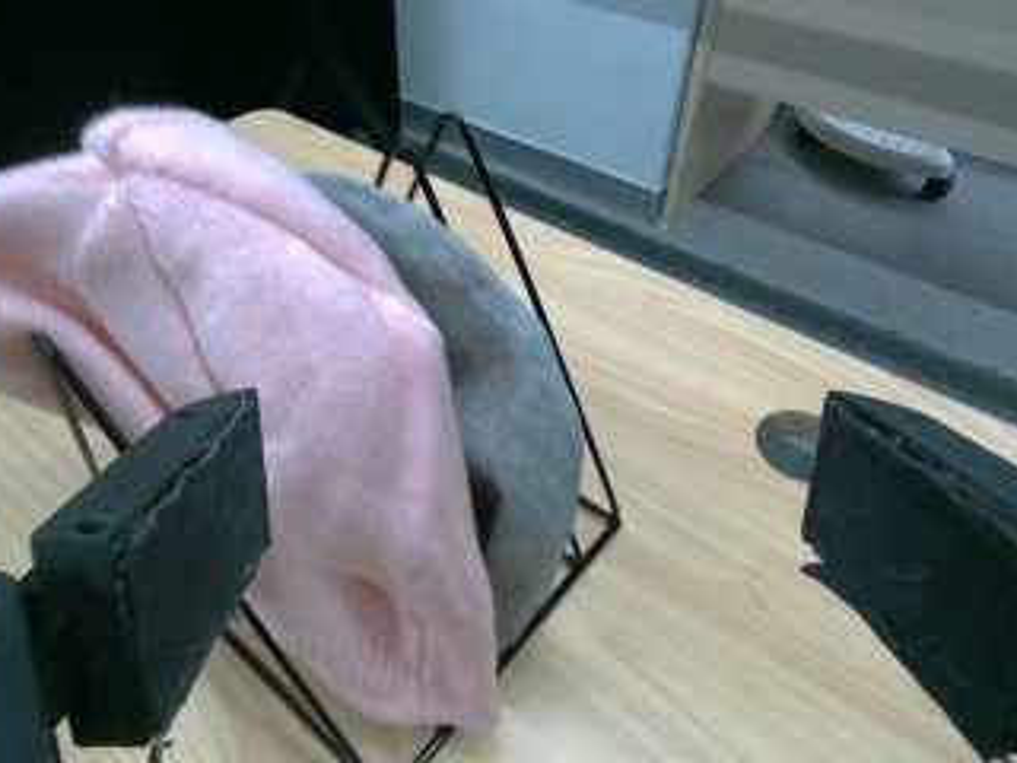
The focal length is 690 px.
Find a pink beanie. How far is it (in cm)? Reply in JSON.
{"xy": [157, 246], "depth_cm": 15.0}
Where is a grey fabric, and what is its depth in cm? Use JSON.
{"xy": [513, 395], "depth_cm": 20.7}
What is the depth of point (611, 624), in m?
0.298
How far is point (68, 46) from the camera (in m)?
1.238
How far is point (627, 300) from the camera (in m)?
0.448
